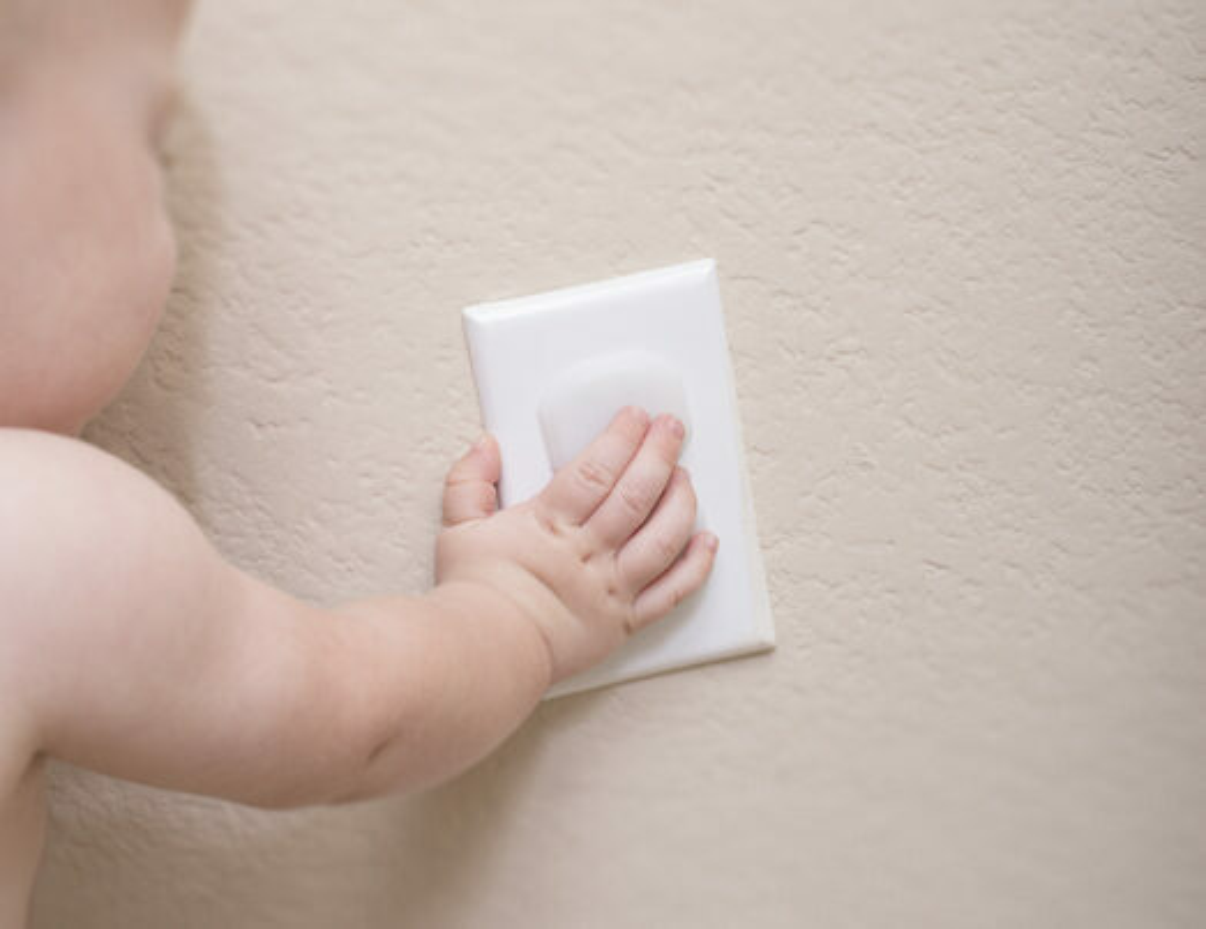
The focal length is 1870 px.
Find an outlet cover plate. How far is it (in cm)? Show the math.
Pixel: (713, 432)
Endpoints: (570, 289), (732, 653)
Apparent size = sqrt((732 - 570)^2 + (653 - 289)^2) = 398 px
True size ≈ 11.4 cm
Distance from the camera = focal length * true size / apparent size = 1870 * 11.4 / 398 = 53.6 cm
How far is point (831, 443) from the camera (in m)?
0.55
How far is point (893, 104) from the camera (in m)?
0.53
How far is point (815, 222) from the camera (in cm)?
53.8
